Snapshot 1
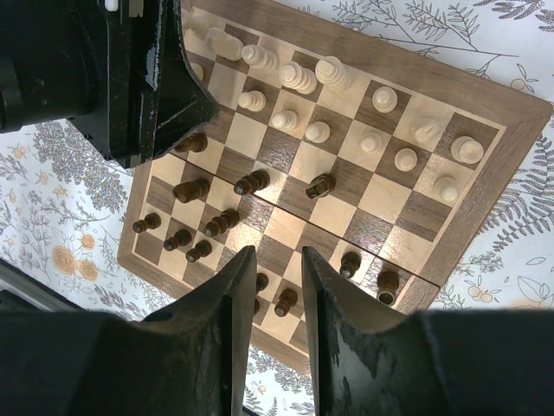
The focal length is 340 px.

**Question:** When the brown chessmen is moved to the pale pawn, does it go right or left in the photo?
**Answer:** right

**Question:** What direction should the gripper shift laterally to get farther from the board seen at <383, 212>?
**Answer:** left

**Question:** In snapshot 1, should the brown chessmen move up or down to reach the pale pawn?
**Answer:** up

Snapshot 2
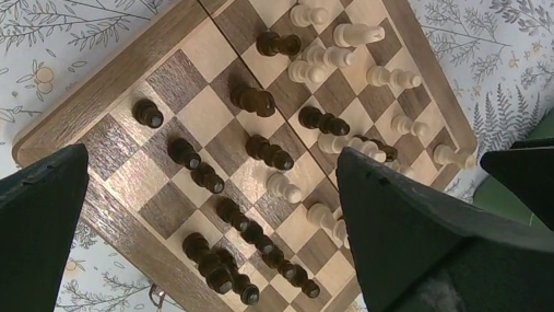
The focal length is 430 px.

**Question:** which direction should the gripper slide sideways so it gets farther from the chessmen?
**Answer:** left

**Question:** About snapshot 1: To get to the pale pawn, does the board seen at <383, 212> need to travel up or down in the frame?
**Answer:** up

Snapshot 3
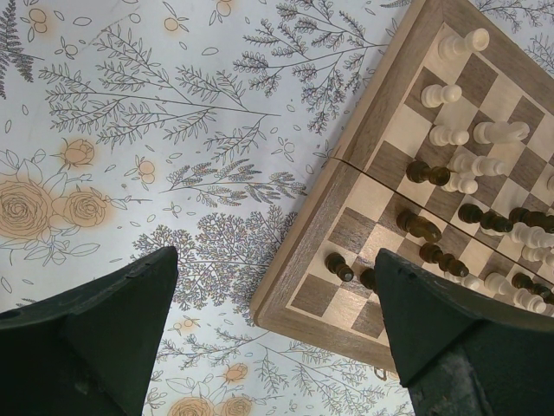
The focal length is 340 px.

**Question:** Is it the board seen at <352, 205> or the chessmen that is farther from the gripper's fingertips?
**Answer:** chessmen

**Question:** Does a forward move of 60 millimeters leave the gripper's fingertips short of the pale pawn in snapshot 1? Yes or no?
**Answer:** Yes

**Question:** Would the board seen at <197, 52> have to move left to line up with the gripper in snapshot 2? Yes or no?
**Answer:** No

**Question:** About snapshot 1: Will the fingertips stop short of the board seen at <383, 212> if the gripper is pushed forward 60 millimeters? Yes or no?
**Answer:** Yes

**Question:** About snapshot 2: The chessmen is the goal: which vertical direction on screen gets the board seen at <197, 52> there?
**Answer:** down

